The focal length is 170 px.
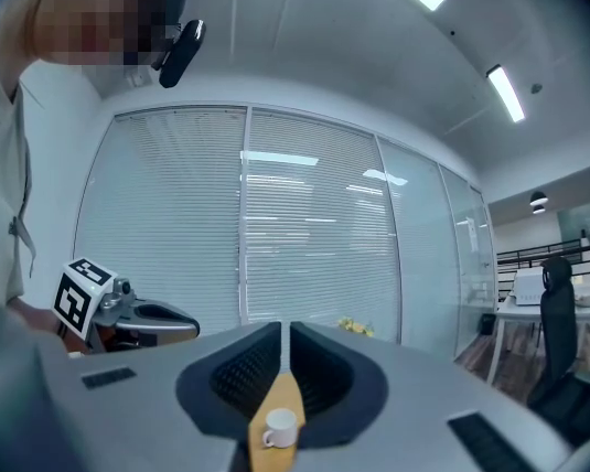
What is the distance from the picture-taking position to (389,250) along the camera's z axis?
114.7cm

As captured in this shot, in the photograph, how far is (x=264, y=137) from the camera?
1009mm

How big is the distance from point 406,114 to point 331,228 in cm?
208.3

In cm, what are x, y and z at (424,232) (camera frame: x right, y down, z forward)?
(117.2, -4.1, 131.4)

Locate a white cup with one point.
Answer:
[280,428]

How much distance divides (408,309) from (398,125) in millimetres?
1900

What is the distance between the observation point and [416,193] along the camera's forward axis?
1.38 meters

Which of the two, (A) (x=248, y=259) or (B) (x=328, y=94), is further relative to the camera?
(B) (x=328, y=94)

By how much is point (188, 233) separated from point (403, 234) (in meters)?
1.49

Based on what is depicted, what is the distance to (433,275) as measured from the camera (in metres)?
1.28

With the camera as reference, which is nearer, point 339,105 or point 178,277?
point 178,277

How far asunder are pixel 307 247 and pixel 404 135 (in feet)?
5.75

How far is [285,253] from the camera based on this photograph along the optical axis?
918 millimetres

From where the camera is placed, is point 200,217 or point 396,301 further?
point 396,301

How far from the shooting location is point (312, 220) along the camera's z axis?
100.1cm

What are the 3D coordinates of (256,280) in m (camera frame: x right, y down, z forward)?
(-0.203, 0.237, 0.846)

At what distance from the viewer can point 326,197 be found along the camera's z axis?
1059 millimetres

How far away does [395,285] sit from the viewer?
1.12 meters
